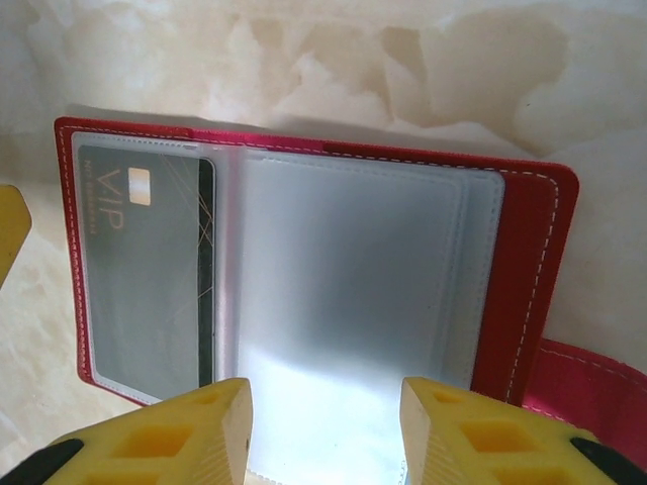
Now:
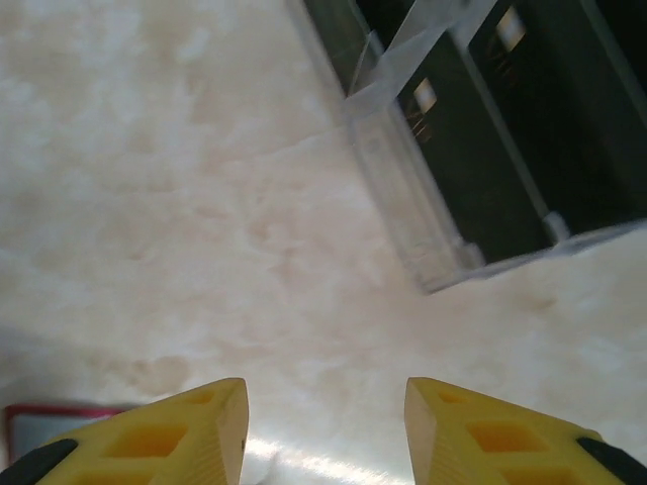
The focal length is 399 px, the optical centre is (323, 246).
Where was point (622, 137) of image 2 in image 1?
out of view
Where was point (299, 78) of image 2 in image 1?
out of view
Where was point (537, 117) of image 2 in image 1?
out of view
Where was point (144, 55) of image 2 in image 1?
out of view
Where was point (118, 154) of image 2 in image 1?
out of view
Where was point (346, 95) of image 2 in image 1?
out of view
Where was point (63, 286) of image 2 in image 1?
out of view
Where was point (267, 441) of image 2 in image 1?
out of view
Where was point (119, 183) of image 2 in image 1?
out of view
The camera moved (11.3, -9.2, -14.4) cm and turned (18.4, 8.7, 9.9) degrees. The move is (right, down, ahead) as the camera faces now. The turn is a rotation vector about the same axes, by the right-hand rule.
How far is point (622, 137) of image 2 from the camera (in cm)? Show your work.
Same point in image 1: out of view, so can't triangulate
Depth by eye ≈ 10.7 cm
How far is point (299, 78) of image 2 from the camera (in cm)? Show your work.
Same point in image 1: out of view, so can't triangulate
Depth by eye ≈ 22.6 cm
